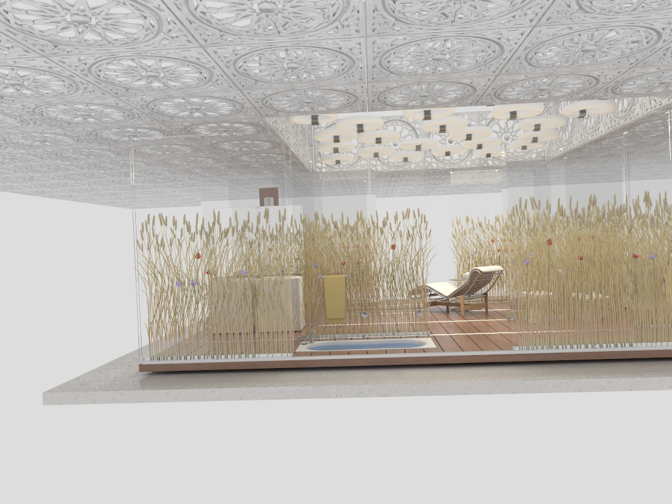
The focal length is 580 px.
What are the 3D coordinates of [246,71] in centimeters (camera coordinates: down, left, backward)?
(-154, 77, -498)

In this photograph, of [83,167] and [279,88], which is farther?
[83,167]

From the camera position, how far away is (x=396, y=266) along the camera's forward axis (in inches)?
309

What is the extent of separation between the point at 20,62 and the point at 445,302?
24.1 ft

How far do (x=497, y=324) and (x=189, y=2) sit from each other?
257 inches

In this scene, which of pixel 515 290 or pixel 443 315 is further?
pixel 443 315

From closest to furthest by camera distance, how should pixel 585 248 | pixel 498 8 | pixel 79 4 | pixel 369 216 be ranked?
pixel 79 4, pixel 498 8, pixel 585 248, pixel 369 216

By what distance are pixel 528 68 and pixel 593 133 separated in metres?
1.68

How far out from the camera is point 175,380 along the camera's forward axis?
21.3 ft

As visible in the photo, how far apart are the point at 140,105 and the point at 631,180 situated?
5337 millimetres

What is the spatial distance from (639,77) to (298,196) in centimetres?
422

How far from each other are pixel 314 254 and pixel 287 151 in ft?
7.43

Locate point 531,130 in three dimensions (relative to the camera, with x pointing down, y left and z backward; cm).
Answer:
(-135, -218, -648)

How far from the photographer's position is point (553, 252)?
21.3 feet

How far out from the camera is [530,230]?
21.3ft

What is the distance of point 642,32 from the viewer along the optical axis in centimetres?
440

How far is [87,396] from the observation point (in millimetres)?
6141

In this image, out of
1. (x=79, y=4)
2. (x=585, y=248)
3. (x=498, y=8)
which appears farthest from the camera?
(x=585, y=248)

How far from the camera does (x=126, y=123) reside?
6819 millimetres

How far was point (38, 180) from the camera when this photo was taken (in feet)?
38.4

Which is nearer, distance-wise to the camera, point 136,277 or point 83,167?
point 136,277

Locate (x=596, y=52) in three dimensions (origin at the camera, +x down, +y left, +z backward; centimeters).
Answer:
(-166, -217, -483)

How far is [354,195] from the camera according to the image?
786cm
